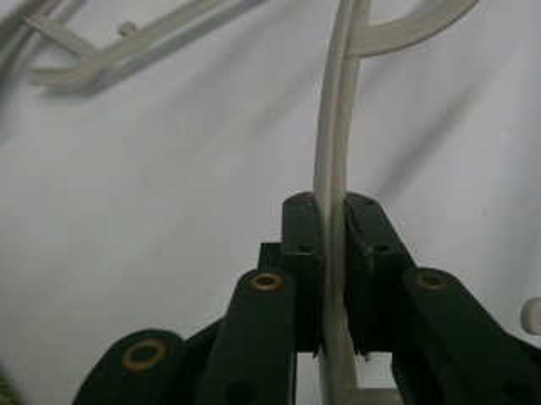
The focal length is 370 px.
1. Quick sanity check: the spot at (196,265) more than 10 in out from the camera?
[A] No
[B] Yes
A
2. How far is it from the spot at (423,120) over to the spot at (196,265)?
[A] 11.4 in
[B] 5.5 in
B
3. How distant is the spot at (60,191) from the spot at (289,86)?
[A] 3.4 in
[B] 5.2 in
B
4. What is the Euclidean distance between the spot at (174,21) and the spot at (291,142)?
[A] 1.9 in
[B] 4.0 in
B
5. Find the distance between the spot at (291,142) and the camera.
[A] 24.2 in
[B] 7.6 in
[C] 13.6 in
B
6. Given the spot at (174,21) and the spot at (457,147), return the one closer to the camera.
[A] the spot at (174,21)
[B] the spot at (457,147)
B
